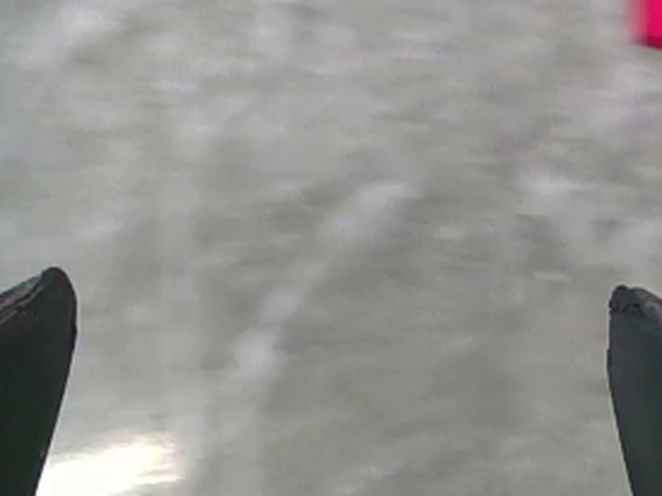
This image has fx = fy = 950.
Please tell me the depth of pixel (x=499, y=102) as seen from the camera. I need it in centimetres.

Around 39.9 cm

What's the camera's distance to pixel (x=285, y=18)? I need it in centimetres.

Around 40.3 cm

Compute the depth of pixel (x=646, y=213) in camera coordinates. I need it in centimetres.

Around 38.9 cm

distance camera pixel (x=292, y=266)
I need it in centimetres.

Around 36.8 cm

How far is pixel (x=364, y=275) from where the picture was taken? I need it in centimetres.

Around 37.0 cm

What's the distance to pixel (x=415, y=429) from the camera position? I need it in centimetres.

Around 35.3 cm

